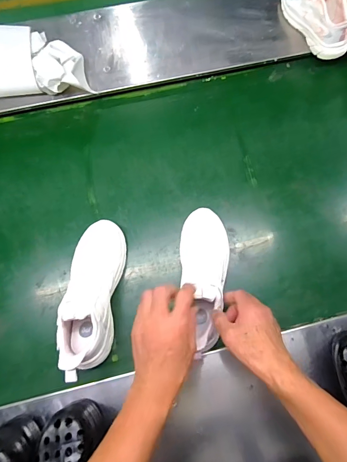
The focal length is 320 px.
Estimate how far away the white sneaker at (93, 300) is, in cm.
55.7
